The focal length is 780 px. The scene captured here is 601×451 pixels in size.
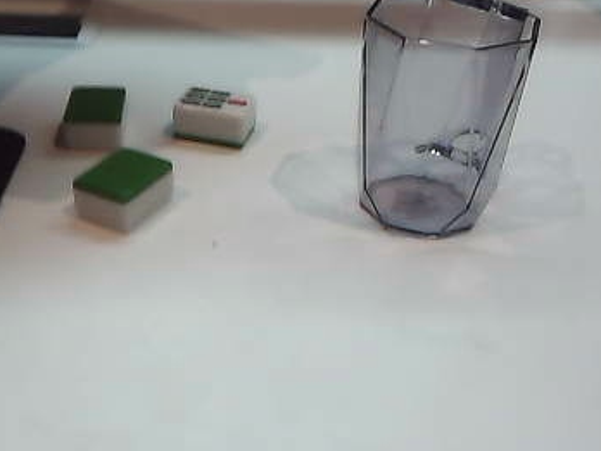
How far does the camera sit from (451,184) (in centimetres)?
38.0

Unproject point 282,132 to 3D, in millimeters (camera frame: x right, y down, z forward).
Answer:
(-11, -58, 487)

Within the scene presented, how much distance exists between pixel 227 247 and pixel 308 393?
10.1cm

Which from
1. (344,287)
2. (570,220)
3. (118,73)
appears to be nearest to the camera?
(344,287)

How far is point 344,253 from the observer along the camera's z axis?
15.04 inches

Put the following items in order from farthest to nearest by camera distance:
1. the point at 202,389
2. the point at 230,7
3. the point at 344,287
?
the point at 230,7, the point at 344,287, the point at 202,389

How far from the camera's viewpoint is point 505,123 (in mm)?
369

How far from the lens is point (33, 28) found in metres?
0.612

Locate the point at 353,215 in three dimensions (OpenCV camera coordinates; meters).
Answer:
(0.027, -0.005, 0.412)

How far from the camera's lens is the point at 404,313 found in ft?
1.132

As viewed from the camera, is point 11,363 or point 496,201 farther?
point 496,201

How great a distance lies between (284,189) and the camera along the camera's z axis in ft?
1.410

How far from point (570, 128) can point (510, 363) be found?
239 millimetres

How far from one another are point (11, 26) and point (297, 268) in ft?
1.233

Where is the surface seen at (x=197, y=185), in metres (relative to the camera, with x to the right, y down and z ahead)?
(-0.056, -0.022, 0.425)

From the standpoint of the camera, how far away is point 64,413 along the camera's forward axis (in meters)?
0.283

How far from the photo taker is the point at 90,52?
578mm

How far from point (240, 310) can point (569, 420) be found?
0.447 feet

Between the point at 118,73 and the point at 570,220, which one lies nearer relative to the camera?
the point at 570,220

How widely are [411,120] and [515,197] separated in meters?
0.104

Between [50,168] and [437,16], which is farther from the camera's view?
[50,168]

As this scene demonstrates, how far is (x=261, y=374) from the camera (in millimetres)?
308

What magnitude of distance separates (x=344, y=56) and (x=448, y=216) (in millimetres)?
247
